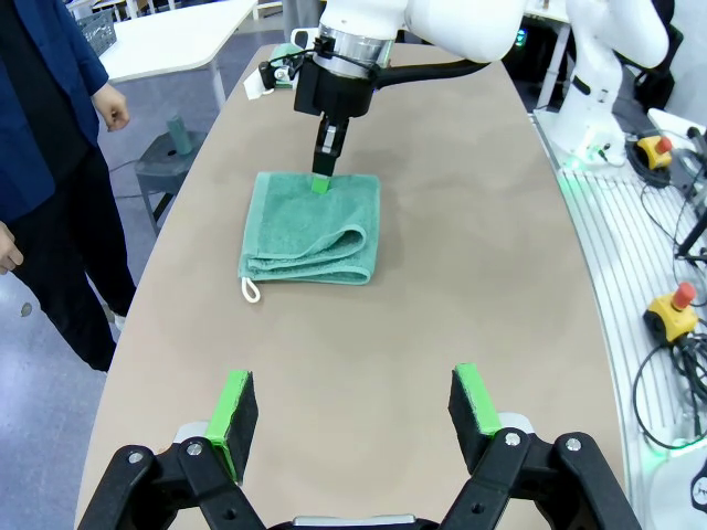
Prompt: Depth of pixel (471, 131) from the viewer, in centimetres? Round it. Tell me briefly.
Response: Seen from the camera, pixel (471, 131) lies at a depth of 65 cm.

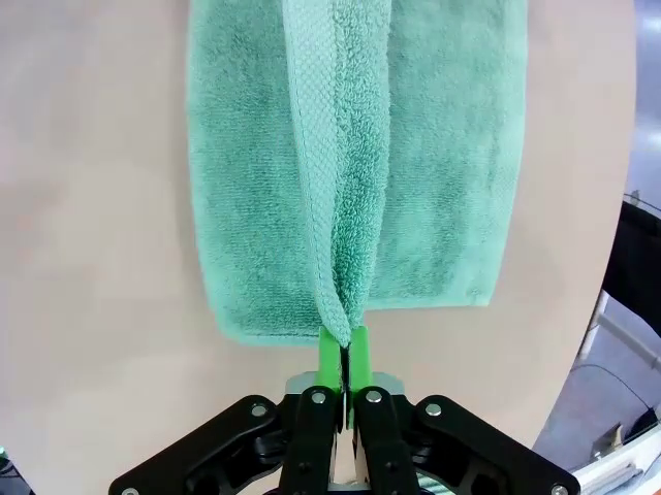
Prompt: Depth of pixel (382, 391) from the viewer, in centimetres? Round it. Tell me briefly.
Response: Seen from the camera, pixel (382, 391) lies at a depth of 11 cm.

